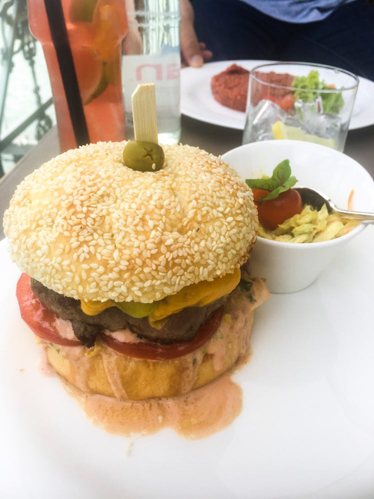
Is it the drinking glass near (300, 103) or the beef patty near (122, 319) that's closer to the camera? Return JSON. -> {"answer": "beef patty"}
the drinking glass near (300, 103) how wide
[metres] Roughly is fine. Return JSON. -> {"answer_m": 0.08}
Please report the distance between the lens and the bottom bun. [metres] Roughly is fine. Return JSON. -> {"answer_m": 0.29}
